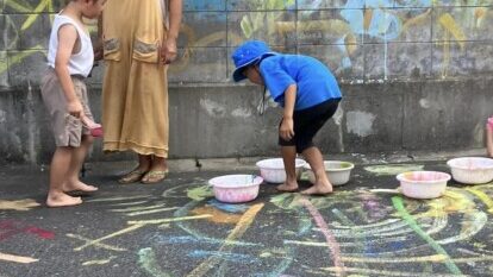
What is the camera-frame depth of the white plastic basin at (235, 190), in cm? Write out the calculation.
Edges: (208, 183), (263, 181)
True span across the line of sight ≈ 36.4 cm
Span in pixels = sqrt((263 - 208)^2 + (183 - 181)^2) = 55 px
Focal length ≈ 730 px
Distance from the camera = focal length * true span / span in pixels = 730 * 36.4 / 55 = 483.1 cm
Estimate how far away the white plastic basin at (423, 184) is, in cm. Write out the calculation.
Edges: (396, 177), (450, 177)
True span across the line of sight ≈ 36.0 cm
Span in pixels = 450 - 396 = 54 px
Distance from the camera = focal length * true span / span in pixels = 730 * 36.0 / 54 = 486.7 cm
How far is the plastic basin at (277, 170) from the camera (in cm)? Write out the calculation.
Edges: (255, 163), (306, 163)
True span across the line of sight ≈ 38.0 cm
Span in pixels = 306 - 255 = 51 px
Distance from the camera = focal length * true span / span in pixels = 730 * 38.0 / 51 = 543.9 cm
